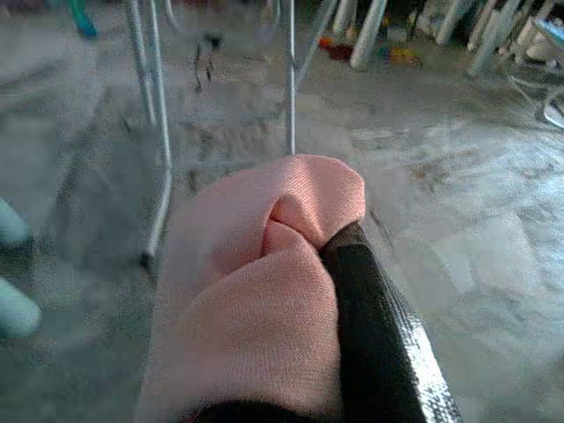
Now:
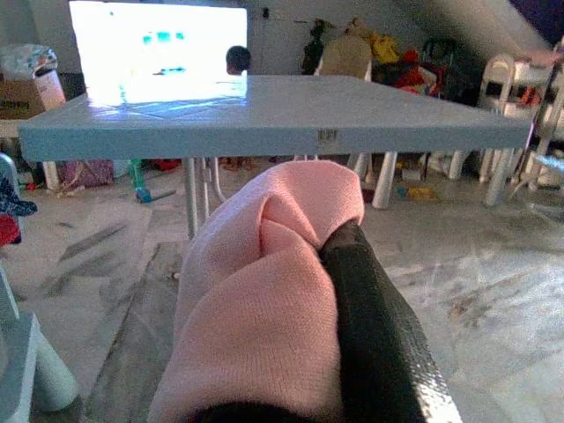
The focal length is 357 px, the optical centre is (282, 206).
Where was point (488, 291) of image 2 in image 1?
[450, 159]
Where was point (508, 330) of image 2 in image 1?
[459, 195]
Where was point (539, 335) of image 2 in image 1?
[485, 201]
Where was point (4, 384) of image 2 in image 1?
out of view
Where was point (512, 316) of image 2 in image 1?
[466, 183]
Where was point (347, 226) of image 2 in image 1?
on the gripper
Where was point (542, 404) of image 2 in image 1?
[472, 257]
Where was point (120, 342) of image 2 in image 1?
[70, 186]
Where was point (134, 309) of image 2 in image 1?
[83, 155]
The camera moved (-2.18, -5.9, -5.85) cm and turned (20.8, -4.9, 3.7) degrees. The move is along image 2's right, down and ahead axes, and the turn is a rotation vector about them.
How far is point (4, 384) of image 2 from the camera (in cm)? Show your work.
Same point in image 1: out of view, so can't triangulate
Depth ≈ 58.7 cm
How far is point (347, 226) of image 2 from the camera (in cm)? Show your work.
Same point in image 1: it moves with the camera, so can't triangulate
Depth ≈ 8.2 cm
